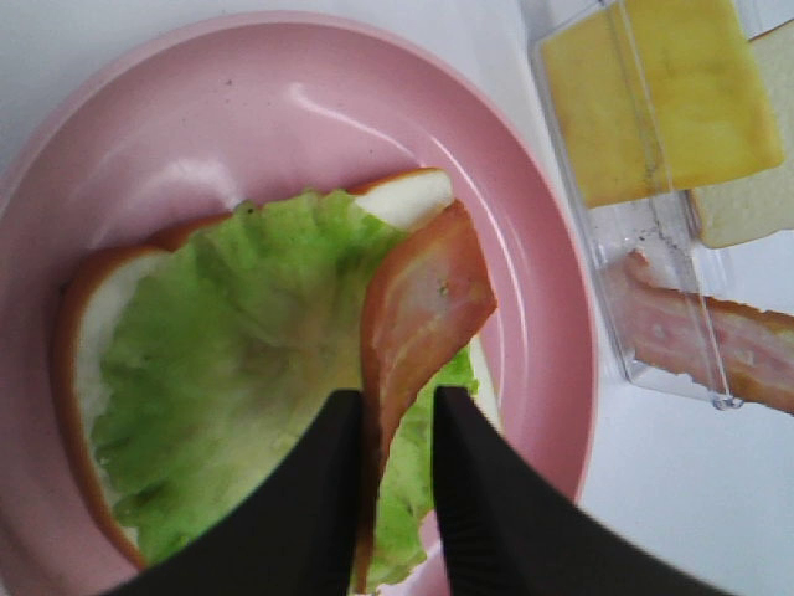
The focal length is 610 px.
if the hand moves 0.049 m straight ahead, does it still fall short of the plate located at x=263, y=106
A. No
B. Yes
B
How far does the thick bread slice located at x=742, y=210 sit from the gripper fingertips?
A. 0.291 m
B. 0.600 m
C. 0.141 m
A
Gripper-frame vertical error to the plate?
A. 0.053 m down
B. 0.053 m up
B
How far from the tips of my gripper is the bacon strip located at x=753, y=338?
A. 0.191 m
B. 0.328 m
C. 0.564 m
A
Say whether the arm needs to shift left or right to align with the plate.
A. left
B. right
A
